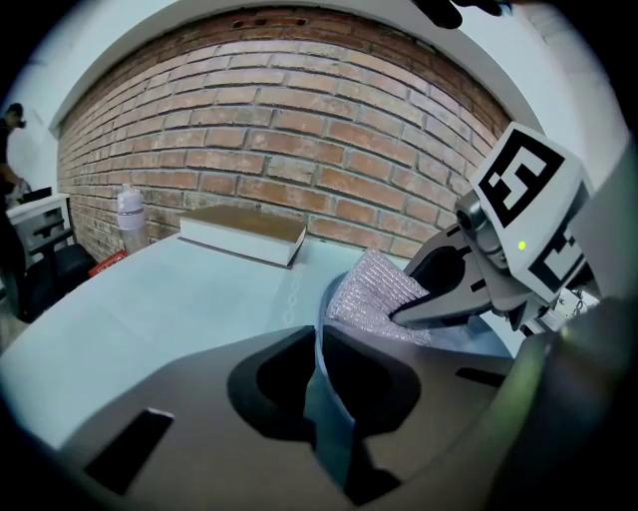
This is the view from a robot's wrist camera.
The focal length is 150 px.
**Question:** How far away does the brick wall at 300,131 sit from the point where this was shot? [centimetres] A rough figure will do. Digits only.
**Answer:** 29

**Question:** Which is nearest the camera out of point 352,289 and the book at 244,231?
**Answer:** point 352,289

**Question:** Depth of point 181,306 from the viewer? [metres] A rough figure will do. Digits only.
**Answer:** 0.11

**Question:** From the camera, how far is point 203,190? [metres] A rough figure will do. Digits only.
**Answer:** 0.33

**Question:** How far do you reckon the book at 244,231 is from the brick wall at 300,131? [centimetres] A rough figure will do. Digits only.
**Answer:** 27

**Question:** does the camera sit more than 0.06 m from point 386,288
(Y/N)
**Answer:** Y

